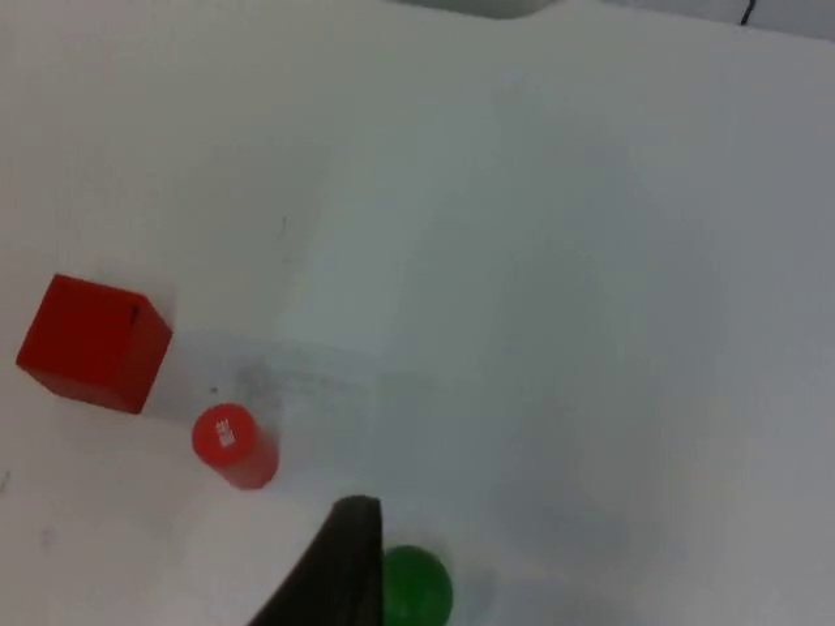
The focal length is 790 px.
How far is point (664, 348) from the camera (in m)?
0.439
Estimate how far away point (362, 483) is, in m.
0.411
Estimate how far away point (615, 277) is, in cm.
45.7
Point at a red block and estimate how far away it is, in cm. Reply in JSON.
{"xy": [97, 339], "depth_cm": 38.9}
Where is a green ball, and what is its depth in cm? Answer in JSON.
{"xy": [415, 579], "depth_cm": 35.7}
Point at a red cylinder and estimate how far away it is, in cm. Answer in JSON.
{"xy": [230, 442], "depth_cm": 35.9}
